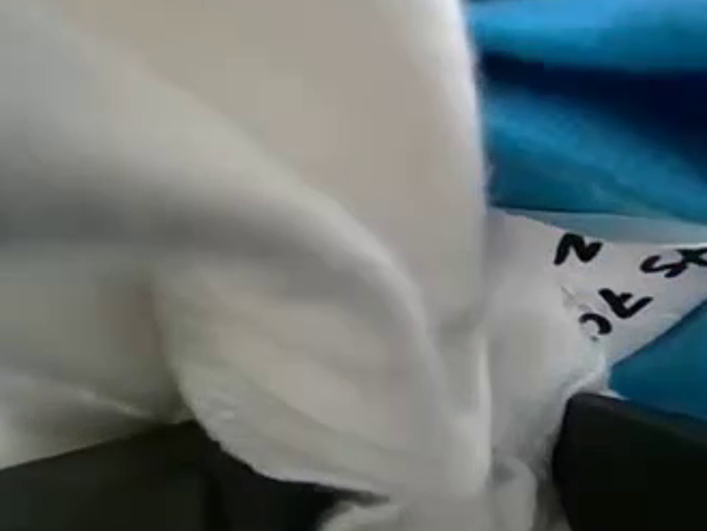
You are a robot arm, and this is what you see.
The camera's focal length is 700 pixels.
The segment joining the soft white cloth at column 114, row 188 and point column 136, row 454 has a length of 2.6 cm.
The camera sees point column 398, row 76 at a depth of 7.2 cm.
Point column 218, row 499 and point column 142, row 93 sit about 4.0 cm from each other.
